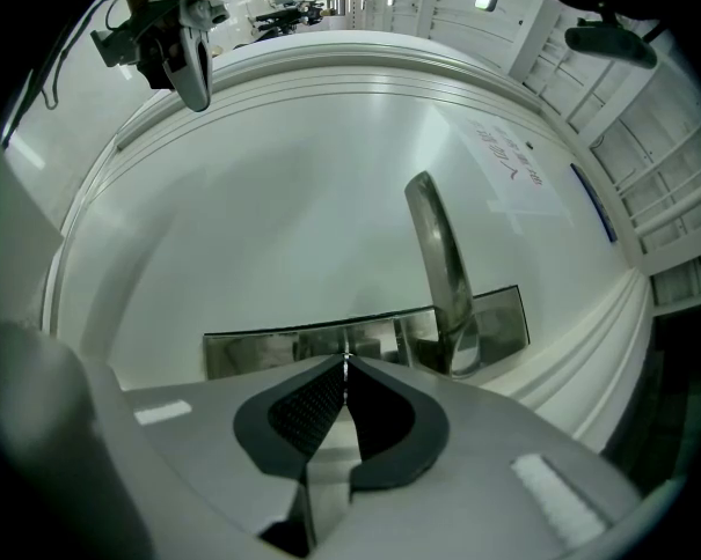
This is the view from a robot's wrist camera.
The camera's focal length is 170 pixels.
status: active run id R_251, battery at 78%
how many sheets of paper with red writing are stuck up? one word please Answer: one
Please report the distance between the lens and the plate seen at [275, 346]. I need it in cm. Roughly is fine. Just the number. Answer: 14
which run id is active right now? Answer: the active run id is R_251.
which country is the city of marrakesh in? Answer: morocco
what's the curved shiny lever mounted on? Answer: a shiny metal plate
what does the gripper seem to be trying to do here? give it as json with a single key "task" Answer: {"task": "open the door using its handle"}
